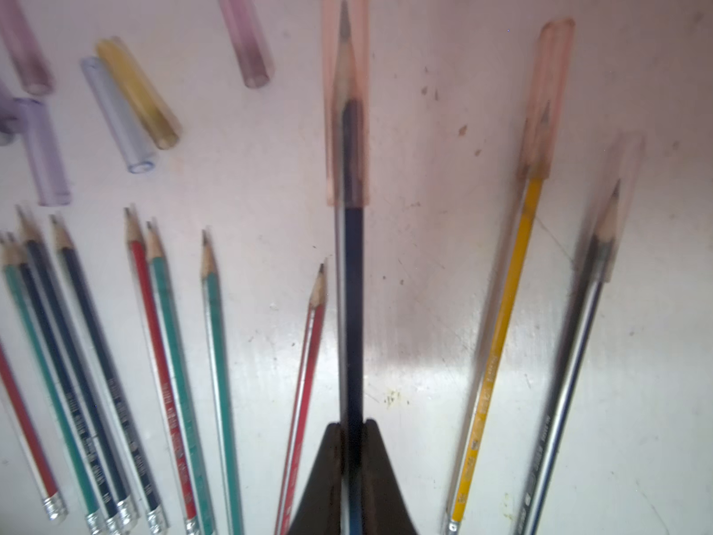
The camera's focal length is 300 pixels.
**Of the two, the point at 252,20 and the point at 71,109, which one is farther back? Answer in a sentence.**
The point at 71,109 is more distant.

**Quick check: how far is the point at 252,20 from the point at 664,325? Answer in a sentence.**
I'd say 198 mm.

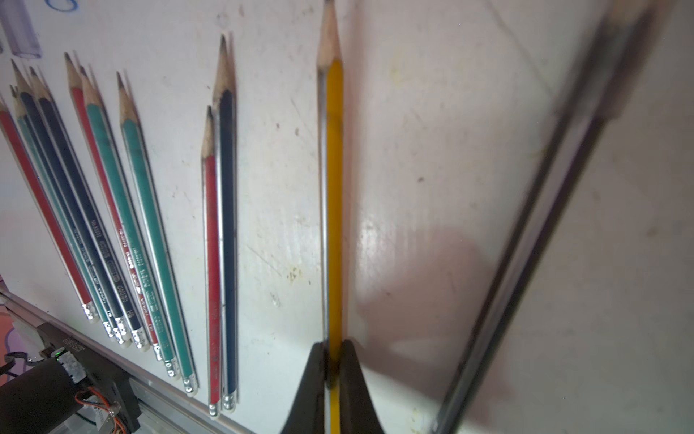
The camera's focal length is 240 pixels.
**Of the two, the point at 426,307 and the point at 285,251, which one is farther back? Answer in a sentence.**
The point at 285,251 is more distant.

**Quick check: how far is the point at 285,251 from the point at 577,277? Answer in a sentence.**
I'd say 90 mm.

